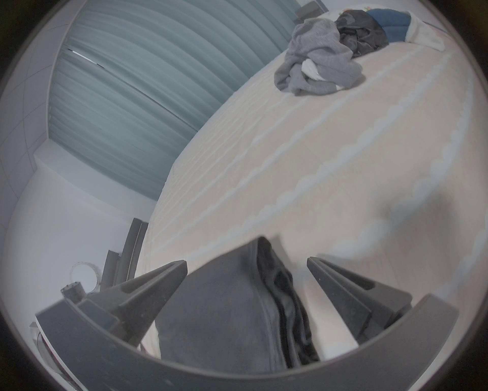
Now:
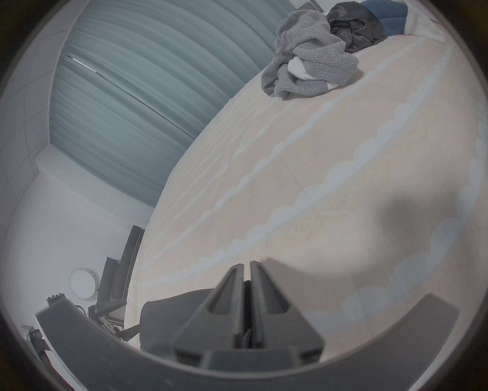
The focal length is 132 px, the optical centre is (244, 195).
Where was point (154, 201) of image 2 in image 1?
[155, 193]
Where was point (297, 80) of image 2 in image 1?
[309, 79]
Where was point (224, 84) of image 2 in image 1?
[228, 78]
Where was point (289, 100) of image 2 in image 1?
[302, 96]
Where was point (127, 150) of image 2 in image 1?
[129, 142]
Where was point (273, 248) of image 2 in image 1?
[303, 205]
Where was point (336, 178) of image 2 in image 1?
[345, 154]
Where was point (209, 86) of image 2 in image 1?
[213, 79]
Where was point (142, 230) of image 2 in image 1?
[144, 222]
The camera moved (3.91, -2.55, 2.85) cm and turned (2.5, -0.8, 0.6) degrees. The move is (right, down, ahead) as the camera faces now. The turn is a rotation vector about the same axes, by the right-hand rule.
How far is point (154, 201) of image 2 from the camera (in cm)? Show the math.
Same point in image 1: (155, 193)
Lens distortion: too large to triangulate
Depth ≈ 208.0 cm
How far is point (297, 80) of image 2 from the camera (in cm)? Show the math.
Same point in image 1: (309, 79)
Lens distortion: too large to triangulate
Depth ≈ 15.5 cm
